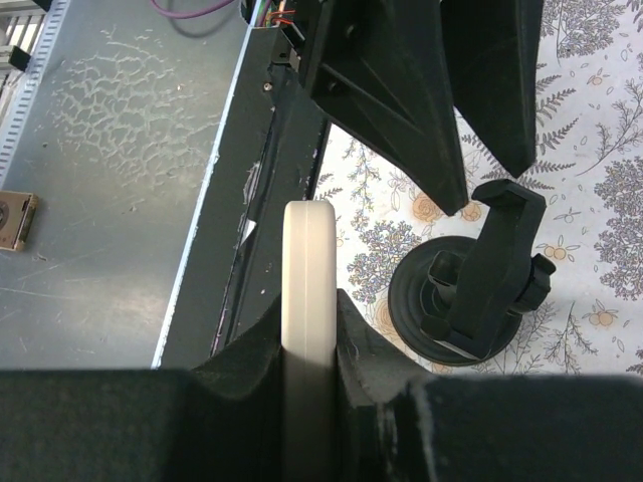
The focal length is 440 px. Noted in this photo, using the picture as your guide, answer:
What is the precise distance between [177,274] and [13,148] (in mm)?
363

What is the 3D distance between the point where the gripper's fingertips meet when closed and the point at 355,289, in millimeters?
267

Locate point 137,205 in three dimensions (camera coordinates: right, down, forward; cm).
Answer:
(-22.1, -4.3, 51.7)

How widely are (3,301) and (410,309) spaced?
51.8 centimetres

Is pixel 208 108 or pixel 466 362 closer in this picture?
pixel 466 362

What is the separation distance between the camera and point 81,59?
0.617 meters

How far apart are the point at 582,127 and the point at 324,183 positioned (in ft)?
0.789

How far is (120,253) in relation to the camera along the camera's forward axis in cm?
50.7

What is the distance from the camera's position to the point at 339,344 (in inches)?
3.77

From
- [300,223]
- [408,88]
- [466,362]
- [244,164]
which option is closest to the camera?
[300,223]

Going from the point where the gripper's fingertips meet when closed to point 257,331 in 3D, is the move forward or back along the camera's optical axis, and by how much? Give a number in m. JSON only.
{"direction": "back", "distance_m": 0.047}

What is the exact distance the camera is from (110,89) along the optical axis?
0.582 m

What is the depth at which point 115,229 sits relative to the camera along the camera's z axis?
1.700 feet

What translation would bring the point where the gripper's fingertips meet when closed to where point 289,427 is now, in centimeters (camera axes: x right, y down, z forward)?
(-0.4, 1.9, -5.8)

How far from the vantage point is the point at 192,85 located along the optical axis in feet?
1.759

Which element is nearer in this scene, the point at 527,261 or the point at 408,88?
the point at 408,88

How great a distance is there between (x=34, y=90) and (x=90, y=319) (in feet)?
1.240

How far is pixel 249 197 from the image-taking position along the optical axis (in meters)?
0.469

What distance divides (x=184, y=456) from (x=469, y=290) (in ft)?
0.583

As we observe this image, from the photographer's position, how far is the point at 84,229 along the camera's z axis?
534 mm

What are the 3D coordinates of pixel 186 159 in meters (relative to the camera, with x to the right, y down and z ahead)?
(-0.160, -0.096, 0.511)

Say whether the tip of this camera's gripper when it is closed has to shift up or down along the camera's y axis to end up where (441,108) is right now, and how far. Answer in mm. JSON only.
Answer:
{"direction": "up", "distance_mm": 67}

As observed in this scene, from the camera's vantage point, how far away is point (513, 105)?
176 mm

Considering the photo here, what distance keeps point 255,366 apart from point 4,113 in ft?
2.498

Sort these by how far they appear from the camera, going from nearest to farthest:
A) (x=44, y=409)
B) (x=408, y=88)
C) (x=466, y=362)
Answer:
(x=44, y=409), (x=408, y=88), (x=466, y=362)

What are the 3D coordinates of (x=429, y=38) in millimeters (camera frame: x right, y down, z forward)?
(35, -66, 141)

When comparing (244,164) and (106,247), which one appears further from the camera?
(106,247)
